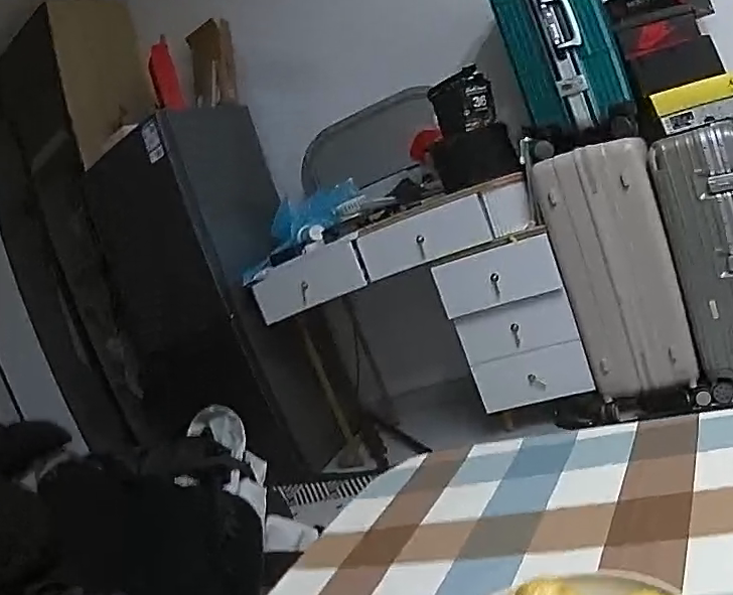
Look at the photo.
1. Which one is less deep in the scene, point (304, 261) or point (600, 360)?
[A] point (600, 360)
[B] point (304, 261)
A
2. From point (507, 477), how far is point (80, 315)?
[A] 2.61m
[B] 1.47m
A
3. Please determine whether point (80, 315) is closer to the camera than point (260, 576).
[A] Yes
[B] No
B
4. Estimate the camera's range to point (655, 379).
[A] 6.15m
[B] 2.54m
[C] 1.63m
[D] 3.95m
C
5. Is point (507, 477) more than 0.3m from where the picture was taken?
[A] Yes
[B] No
A
6. What's the distance to point (359, 112) from the camera position?
[A] 2.37m
[B] 4.48m
A
7. Report the point-to-point distance between point (655, 379) and point (359, 112).
[A] 2.89m
[B] 1.49m
[C] 5.60m
[D] 0.77m
B
